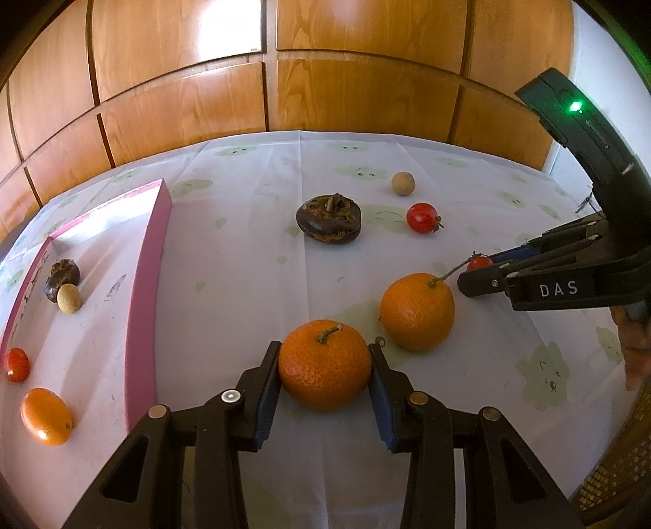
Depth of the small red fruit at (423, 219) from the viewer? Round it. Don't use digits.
nineteen centimetres
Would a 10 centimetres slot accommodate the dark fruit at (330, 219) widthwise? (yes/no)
yes
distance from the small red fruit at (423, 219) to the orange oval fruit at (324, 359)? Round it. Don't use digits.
sixteen centimetres
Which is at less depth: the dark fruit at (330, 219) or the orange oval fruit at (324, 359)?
the orange oval fruit
